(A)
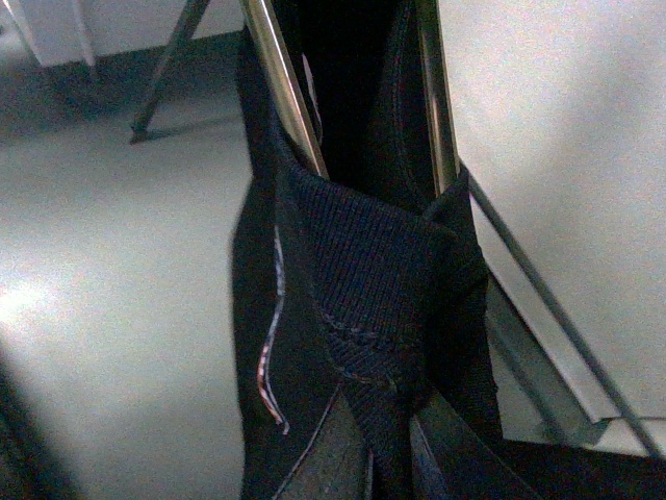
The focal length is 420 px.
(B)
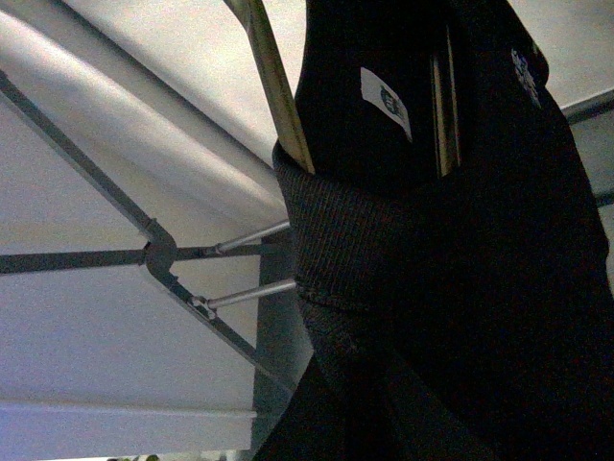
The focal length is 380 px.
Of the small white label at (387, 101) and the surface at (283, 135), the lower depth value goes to the surface at (283, 135).
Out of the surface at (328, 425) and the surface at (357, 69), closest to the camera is the surface at (328, 425).
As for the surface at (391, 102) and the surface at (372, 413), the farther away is the surface at (391, 102).
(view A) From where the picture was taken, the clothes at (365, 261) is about 2.7 inches away.
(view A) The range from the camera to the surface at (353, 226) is 2.6 inches.
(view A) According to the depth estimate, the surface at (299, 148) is 3.3 inches from the camera.
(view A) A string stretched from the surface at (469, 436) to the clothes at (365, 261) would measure 1.3 inches.
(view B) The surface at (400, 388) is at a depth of 2.7 inches.
